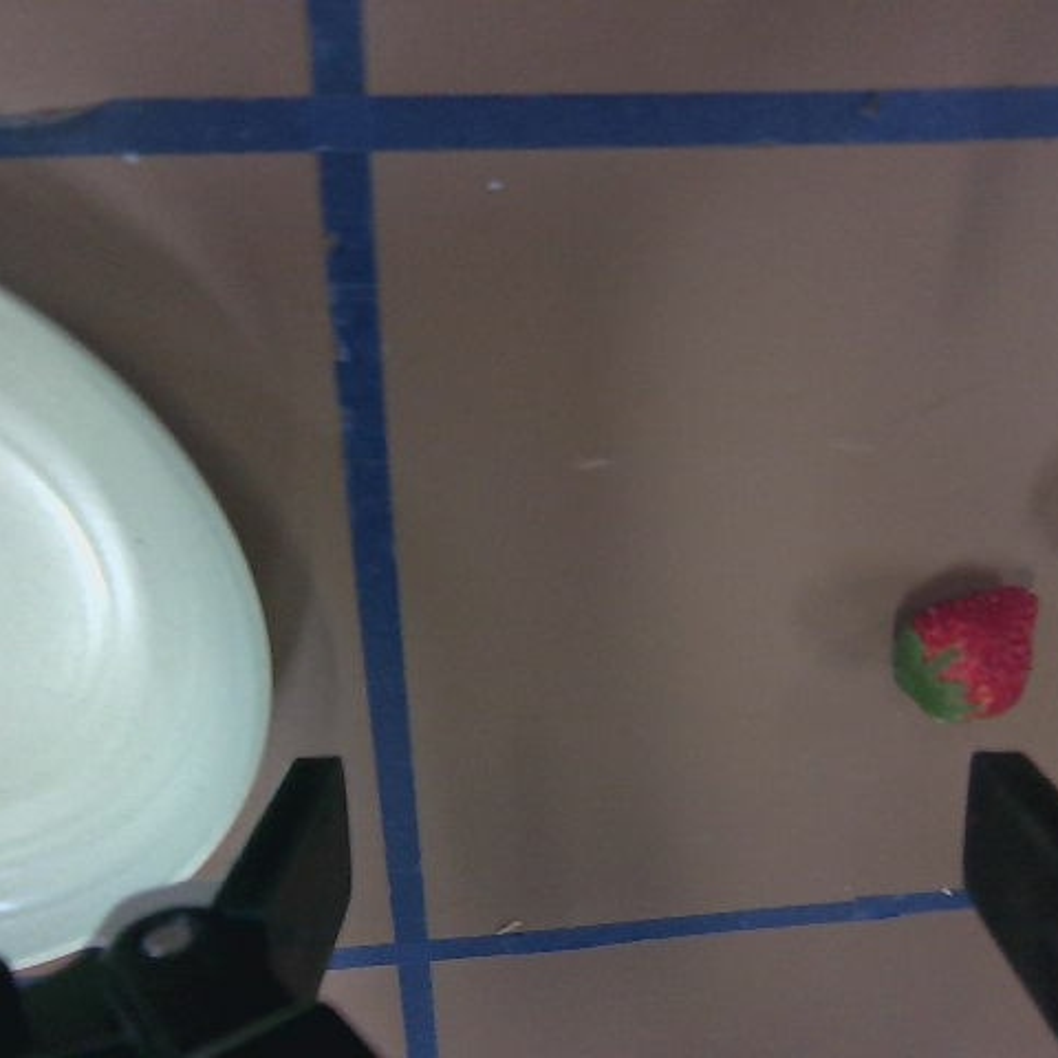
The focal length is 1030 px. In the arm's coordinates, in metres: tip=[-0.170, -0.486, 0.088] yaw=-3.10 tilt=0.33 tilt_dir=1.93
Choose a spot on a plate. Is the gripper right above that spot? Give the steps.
Plate: at (34, 704)
Spot straight below the gripper: (595, 500)
Gap right in the picture ≈ -0.133 m
Gap up in the picture ≈ -0.040 m
Picture right, in the arm's axes = (cos(yaw), sin(yaw)) = (cos(-3.10), sin(-3.10)) = (-0.999, -0.042)
Picture up, in the arm's axes = (-sin(yaw), cos(yaw)) = (0.042, -0.999)
Move = gap right × picture right + gap up × picture up = -0.133 × (-0.999, -0.042) + (-0.040) × (0.042, -0.999) = (0.131, 0.046) m
Target = tip + move = (-0.170, -0.486) + (0.131, 0.046) = (-0.039, -0.440) m
Length of the move = √(0.131² + 0.046²) = 0.139 m
Lined up (within 0.02 m)? 0.139 ≥ 0.02, so no
